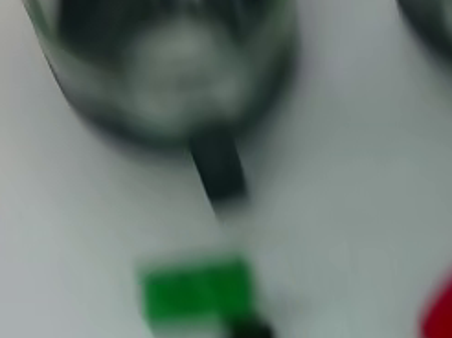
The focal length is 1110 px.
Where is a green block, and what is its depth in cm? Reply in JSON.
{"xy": [197, 291], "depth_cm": 31.6}
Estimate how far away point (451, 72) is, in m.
0.35
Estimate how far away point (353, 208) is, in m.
0.33
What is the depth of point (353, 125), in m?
0.34
